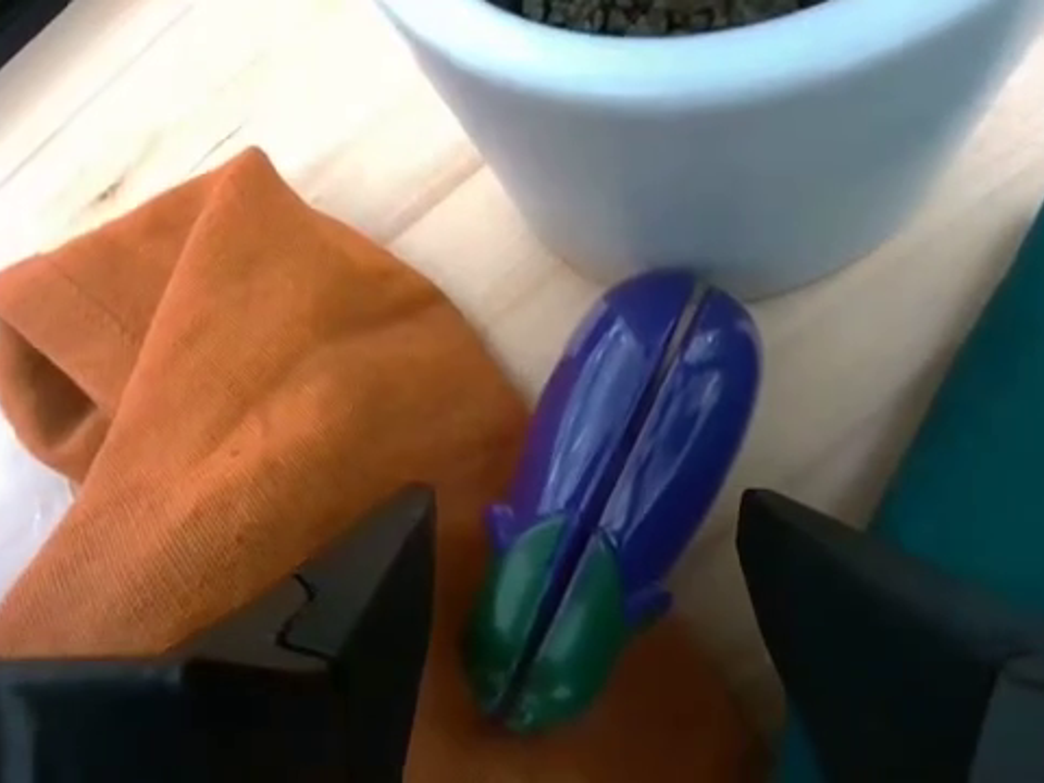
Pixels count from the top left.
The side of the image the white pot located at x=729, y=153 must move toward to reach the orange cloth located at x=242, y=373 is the left.
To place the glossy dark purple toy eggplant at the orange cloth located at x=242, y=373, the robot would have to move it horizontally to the left in the image.
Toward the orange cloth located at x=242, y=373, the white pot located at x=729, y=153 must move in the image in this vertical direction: down.
